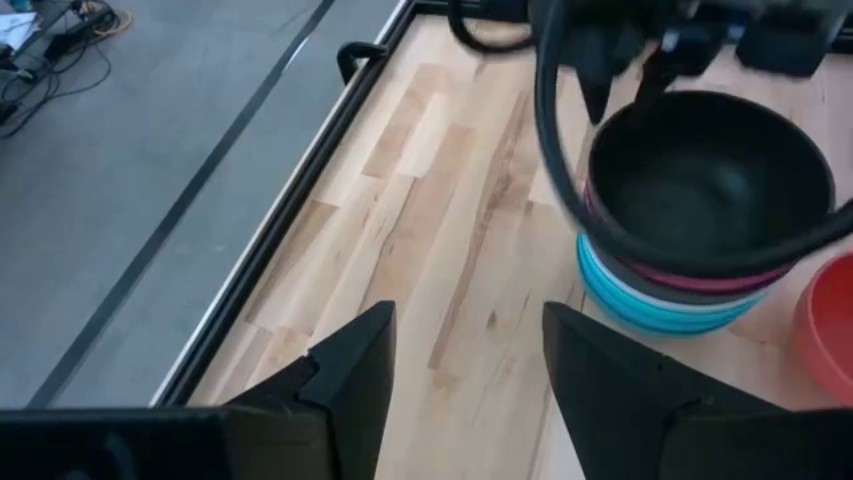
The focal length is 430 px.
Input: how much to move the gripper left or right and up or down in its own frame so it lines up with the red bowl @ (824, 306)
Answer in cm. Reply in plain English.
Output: Move 34.1 centimeters right and 12.7 centimeters down.
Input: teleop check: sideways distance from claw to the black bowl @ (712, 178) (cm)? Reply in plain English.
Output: From here, 22.3 centimeters right.
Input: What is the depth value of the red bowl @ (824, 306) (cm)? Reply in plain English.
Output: I'd estimate 38.1 centimeters.
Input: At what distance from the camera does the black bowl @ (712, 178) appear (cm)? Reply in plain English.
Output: The depth is 35.4 centimeters.
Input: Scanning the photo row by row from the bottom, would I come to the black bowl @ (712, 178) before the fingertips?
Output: No.
